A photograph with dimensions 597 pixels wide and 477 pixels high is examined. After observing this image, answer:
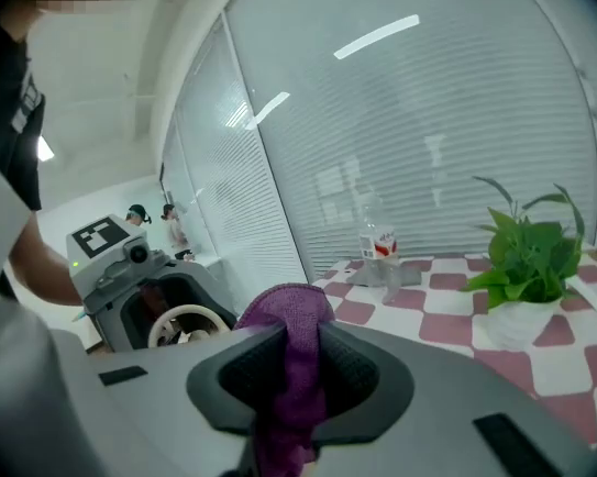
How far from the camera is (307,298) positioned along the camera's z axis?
0.104 metres

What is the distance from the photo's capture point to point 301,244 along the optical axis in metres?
0.763

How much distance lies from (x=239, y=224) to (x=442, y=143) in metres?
1.067

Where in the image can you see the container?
(185, 324)

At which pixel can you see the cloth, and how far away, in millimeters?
[288, 347], 95 millimeters

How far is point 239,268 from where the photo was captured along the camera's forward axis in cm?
129.8

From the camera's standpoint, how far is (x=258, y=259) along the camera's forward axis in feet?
3.410

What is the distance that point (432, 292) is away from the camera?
0.917 ft

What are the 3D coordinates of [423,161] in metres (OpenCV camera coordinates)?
(0.333, -0.208, 0.353)

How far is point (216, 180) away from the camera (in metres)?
1.058

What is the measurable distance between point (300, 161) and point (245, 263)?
850 millimetres

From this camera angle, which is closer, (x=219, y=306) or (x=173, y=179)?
(x=219, y=306)

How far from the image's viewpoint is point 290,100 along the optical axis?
52.3cm

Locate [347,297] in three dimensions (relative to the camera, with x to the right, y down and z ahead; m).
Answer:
(0.122, 0.147, 0.388)

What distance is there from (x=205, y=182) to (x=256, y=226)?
2.216 feet

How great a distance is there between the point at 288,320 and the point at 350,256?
1.830 ft

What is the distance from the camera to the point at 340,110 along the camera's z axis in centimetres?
43.7

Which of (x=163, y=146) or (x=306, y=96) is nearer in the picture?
(x=306, y=96)

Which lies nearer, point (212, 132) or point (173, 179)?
point (212, 132)
